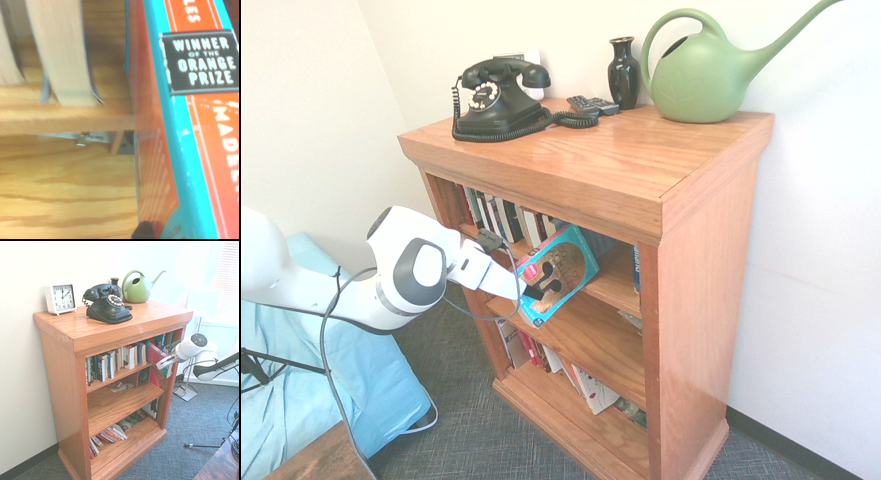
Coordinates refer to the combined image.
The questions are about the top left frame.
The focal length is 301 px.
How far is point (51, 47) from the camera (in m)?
0.180
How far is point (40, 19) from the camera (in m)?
0.169
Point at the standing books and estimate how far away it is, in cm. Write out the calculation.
Pixel: (60, 50)
Endpoints: (40, 57), (85, 48)
Apparent span = √((85 − 40)² + (57 − 48)²) = 46 px
Physical span ≈ 2.9 cm
Distance = focal length × physical span ÷ apparent span = 301 × 2.9 ÷ 46 = 19.0 cm
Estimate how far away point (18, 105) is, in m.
0.207
